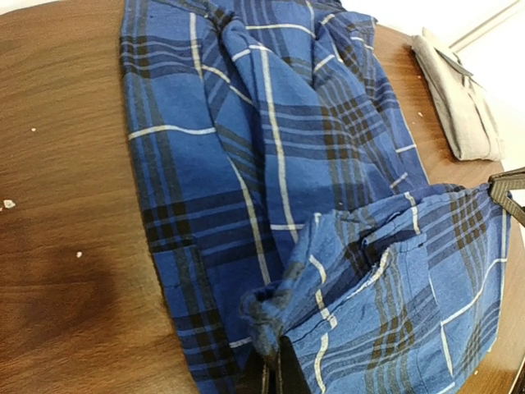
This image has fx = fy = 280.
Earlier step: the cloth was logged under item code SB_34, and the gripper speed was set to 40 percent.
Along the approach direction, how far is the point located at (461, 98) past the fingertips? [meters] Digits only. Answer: 0.302
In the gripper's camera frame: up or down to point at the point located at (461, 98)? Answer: up
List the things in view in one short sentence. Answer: There is a blue plaid cloth, a light beige-grey fabric item, dark gripper parts and a brown wood-grain surface.
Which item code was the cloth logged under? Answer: SB_34
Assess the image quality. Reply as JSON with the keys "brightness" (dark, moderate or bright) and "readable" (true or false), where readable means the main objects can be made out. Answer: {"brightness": "moderate", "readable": true}
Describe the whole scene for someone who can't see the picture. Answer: A blue plaid garment or cloth with white and dark lines lies rumpled on a brown wood-grain surface. Dark gripper parts reach in at the bottom and at the right edge, and the cloth is bunched up near them. A beige or light grey piece of fabric sits near the upper right.
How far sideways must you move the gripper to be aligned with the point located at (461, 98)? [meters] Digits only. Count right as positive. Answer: 0.284
